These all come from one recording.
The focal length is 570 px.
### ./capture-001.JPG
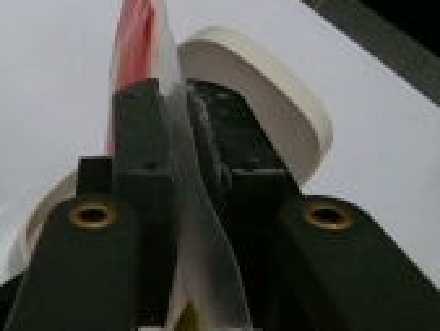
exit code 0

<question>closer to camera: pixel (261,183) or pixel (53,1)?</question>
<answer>pixel (261,183)</answer>
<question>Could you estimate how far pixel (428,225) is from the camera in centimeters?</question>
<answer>45.4 centimetres</answer>
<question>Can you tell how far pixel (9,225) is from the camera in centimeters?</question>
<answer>32.0 centimetres</answer>
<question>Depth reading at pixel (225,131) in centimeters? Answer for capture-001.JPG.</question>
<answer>9.4 centimetres</answer>
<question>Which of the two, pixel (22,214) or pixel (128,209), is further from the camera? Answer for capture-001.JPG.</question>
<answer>pixel (22,214)</answer>
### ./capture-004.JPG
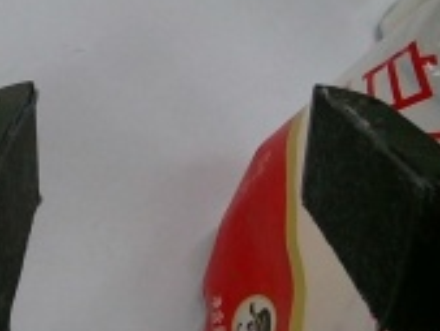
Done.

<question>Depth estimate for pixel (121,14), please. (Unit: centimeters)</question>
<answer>27.3 centimetres</answer>
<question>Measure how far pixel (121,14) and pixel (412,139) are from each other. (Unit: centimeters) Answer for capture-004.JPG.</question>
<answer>21.2 centimetres</answer>
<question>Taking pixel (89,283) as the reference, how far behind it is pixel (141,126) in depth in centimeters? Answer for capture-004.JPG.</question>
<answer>3.9 centimetres</answer>
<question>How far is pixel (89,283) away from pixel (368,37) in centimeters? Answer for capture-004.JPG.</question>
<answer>21.5 centimetres</answer>
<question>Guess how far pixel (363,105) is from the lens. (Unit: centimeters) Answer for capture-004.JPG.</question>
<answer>10.0 centimetres</answer>
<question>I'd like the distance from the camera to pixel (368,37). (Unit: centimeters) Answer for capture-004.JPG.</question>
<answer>33.4 centimetres</answer>
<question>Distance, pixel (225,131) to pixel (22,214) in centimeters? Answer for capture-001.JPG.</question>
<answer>26.3 centimetres</answer>
